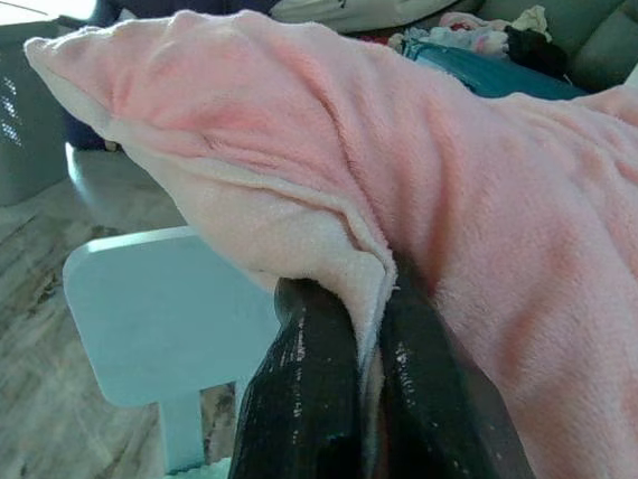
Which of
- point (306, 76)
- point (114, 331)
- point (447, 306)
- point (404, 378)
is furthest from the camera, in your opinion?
point (114, 331)

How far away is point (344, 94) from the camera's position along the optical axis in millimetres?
106

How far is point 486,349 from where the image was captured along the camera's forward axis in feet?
0.271

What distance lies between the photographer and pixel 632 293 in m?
0.086

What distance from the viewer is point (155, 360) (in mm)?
470

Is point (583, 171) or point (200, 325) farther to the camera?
point (200, 325)

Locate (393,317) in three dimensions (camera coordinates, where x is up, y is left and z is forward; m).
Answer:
(-0.012, -0.011, 0.070)

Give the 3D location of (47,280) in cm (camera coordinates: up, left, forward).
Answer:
(-11.6, 76.9, 129.2)

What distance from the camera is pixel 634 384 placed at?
7.5 cm

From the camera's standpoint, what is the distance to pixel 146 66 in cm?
12.2

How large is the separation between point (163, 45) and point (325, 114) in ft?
0.176

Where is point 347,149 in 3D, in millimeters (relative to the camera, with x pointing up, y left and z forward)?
(20, -6, 101)

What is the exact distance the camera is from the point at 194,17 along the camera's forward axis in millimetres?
133

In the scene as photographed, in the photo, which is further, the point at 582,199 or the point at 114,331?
the point at 114,331

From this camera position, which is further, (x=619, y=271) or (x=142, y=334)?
(x=142, y=334)

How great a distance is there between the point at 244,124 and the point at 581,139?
0.102 metres

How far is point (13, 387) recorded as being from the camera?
1.013 meters

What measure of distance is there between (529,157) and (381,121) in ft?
0.114

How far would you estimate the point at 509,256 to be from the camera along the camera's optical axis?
0.089m

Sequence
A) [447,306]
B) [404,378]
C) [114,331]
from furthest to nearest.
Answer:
[114,331], [447,306], [404,378]

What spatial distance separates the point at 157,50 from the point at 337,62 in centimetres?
5.0
